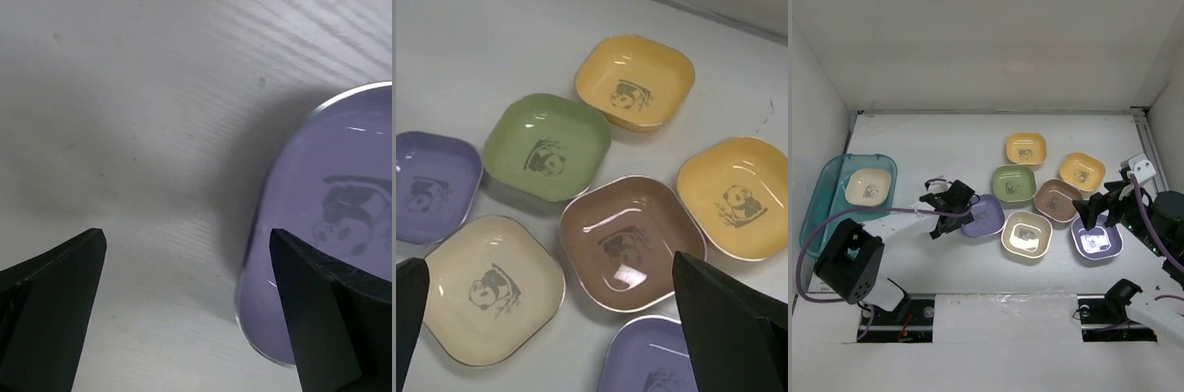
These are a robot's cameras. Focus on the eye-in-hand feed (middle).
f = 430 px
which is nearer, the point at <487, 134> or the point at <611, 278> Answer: The point at <611, 278>
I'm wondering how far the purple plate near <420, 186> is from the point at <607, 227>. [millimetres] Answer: 239 millimeters
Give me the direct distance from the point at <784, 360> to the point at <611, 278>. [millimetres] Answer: 402 millimeters
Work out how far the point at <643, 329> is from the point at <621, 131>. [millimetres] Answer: 260 millimeters
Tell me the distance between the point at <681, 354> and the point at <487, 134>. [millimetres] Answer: 357 millimeters
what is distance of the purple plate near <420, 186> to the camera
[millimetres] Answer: 523 millimeters
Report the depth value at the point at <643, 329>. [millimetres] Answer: 432 millimeters
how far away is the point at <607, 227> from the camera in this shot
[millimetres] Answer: 501 millimeters
